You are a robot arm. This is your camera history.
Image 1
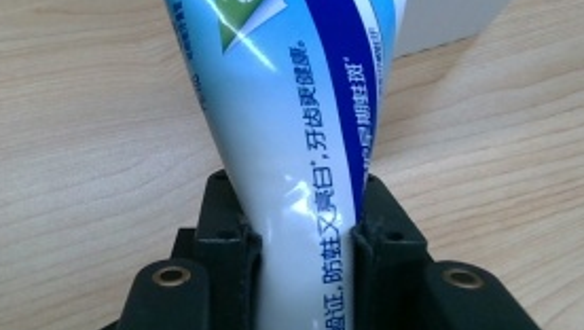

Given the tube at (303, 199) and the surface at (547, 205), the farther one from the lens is the surface at (547, 205).
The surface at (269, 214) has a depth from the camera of 3 inches.
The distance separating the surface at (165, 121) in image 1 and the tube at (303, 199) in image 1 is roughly 6 inches.
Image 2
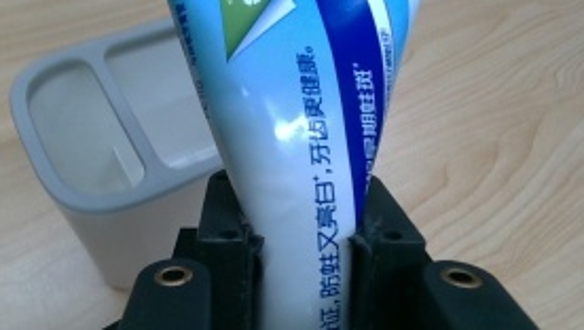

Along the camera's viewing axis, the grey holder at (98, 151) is 7 inches out.
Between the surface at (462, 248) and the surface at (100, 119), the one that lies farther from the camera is the surface at (462, 248).
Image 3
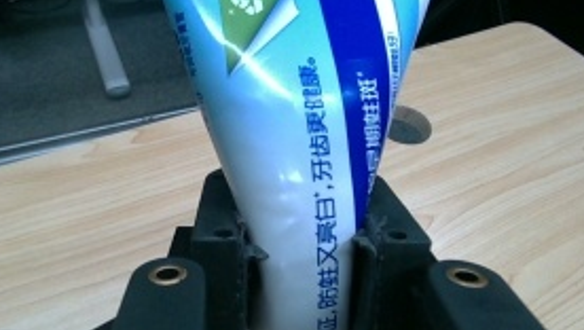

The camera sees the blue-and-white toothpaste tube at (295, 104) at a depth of 3 inches.
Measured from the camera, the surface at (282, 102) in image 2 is 3 inches away.
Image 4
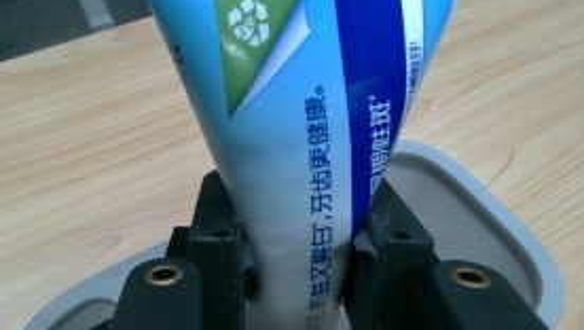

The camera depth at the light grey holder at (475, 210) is 6 inches.
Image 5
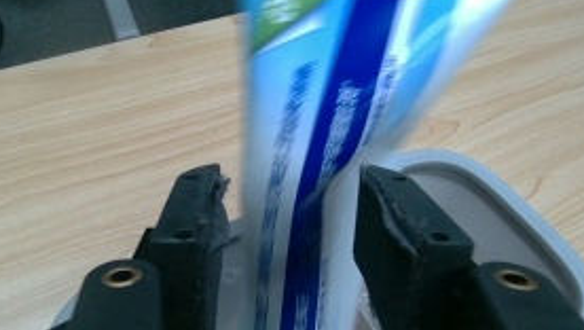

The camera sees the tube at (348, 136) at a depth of 4 inches.
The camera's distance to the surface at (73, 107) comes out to 12 inches.
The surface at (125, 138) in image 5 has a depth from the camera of 12 inches.
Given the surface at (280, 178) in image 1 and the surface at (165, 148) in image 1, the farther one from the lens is the surface at (165, 148) in image 1.
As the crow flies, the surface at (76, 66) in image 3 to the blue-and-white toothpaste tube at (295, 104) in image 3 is 57 inches.
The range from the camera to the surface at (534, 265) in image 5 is 6 inches.
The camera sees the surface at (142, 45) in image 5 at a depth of 14 inches.
